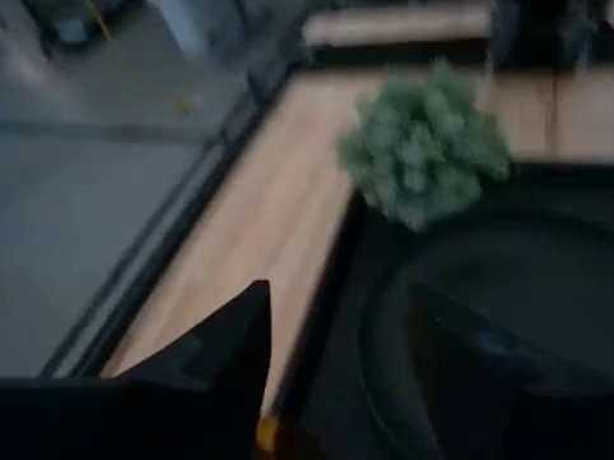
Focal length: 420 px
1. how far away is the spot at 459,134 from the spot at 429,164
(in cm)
Estimated: 3.4cm.
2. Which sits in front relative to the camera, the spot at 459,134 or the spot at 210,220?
Pretty sure it's the spot at 459,134.
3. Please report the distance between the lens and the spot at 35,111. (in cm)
The spot at 35,111 sits about 297.3cm away.
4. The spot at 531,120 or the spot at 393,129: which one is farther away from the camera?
Looks like the spot at 531,120.
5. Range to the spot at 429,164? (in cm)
Depth: 34.9cm.
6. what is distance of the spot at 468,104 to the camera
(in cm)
36.3cm, roughly.
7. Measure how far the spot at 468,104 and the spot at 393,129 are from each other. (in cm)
Just about 7.1cm.
